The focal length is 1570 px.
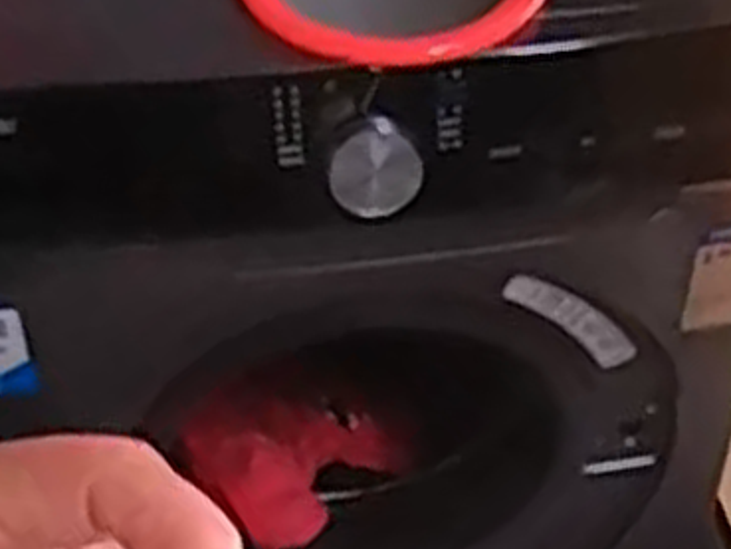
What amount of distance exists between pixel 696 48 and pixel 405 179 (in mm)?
194

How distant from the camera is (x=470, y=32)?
959 millimetres

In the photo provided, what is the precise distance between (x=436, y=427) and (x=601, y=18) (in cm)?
60.6

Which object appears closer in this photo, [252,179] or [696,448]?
[252,179]

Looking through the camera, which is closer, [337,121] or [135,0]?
[337,121]

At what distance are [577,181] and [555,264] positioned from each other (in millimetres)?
86

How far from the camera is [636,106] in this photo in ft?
3.178

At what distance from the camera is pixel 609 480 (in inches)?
49.79

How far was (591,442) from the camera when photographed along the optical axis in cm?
123.7

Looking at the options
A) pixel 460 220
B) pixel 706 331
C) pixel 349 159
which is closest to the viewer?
pixel 349 159

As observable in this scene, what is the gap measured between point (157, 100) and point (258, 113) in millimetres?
60

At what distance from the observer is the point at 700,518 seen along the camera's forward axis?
4.230 feet

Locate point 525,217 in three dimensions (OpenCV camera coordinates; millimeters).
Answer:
(105, -38, 1024)

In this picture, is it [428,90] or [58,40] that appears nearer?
[428,90]

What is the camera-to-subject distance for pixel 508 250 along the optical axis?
105.6 centimetres

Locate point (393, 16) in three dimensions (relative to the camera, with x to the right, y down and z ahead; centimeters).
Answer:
(1.8, -16.7, 102.2)

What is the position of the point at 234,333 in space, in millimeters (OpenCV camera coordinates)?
(-89, 41, 1072)

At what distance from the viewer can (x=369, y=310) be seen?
1.110 m

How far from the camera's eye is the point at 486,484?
1.280m

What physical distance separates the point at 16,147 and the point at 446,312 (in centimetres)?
34.4

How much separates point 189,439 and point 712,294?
425 millimetres

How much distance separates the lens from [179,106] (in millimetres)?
930

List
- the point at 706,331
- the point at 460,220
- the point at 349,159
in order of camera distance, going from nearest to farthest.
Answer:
the point at 349,159, the point at 460,220, the point at 706,331
